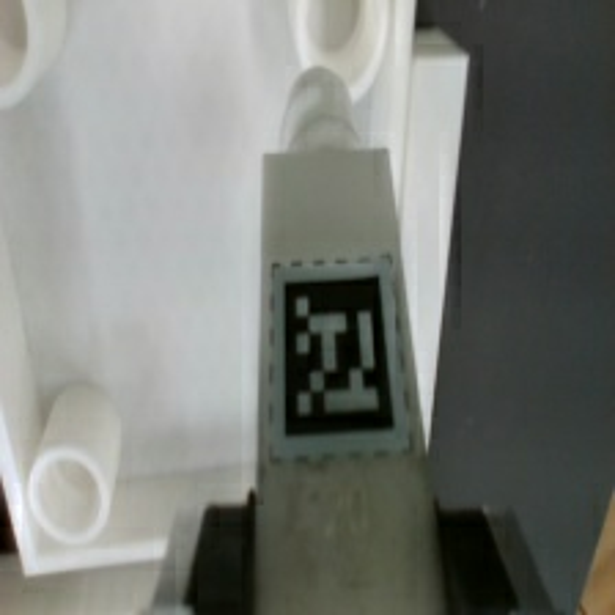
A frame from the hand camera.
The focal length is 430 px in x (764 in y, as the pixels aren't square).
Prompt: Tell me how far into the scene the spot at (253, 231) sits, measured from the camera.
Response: 19.1 centimeters.

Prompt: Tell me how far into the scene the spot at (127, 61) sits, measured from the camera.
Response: 16.4 centimeters.

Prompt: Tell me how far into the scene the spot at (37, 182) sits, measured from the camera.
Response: 17.2 centimeters.

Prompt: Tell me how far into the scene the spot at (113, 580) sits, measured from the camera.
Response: 21.4 centimeters.

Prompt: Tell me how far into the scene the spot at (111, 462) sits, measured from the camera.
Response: 19.6 centimeters.

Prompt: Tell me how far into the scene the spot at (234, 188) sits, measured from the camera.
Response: 18.4 centimeters.

